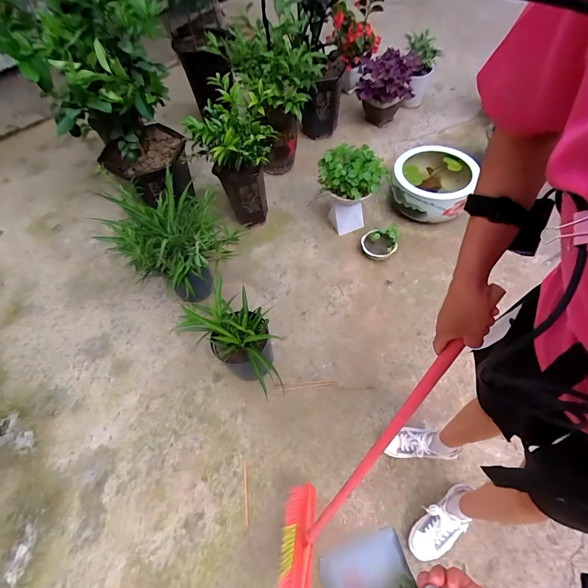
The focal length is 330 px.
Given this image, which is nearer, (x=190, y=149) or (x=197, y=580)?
(x=197, y=580)

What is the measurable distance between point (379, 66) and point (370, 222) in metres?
1.00

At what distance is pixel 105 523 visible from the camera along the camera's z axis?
106.9 cm

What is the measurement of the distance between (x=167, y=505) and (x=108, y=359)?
63.1cm

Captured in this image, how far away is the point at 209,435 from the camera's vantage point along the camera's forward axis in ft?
3.90

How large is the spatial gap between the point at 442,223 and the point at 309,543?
1.49m

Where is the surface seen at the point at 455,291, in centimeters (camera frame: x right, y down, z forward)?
(21.2, -0.3, 42.7)

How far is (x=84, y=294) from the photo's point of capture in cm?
167.7

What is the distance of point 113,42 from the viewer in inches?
42.53

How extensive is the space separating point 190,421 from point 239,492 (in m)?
0.30

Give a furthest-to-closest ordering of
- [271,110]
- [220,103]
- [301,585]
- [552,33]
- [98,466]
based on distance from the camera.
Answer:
1. [271,110]
2. [220,103]
3. [98,466]
4. [301,585]
5. [552,33]

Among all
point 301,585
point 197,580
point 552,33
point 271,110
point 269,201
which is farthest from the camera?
point 269,201

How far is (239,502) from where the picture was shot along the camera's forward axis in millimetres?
1059

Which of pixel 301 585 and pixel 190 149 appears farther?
pixel 190 149

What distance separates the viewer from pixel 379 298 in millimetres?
1457

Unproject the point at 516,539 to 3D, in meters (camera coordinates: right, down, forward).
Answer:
(0.673, 0.743, 0.976)

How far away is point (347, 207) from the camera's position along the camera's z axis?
162.7 centimetres

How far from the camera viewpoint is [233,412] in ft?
4.02

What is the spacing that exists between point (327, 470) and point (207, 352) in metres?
0.66

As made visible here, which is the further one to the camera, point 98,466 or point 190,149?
point 190,149

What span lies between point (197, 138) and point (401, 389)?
1263 mm

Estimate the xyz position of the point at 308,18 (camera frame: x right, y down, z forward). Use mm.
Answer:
(78, -1453, 1755)

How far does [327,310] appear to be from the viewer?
1.44m
